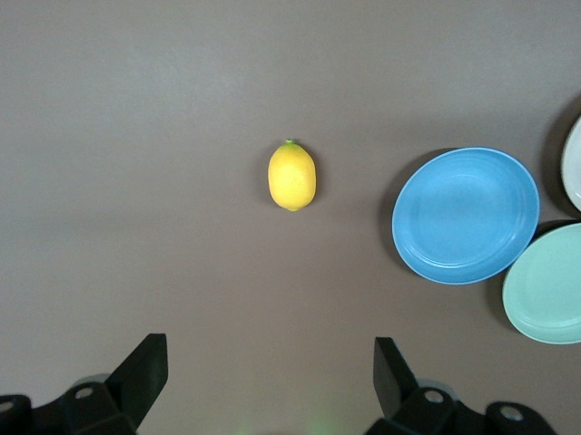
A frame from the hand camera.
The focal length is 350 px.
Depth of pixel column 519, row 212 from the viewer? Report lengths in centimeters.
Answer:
48.5 centimeters
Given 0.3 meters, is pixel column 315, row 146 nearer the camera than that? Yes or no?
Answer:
No
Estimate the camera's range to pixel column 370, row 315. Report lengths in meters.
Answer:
0.569 meters
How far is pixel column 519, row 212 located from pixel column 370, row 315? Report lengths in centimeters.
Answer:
26.5 centimeters
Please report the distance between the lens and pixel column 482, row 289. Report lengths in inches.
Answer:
21.5 inches
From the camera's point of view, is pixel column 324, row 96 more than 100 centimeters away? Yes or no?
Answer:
No
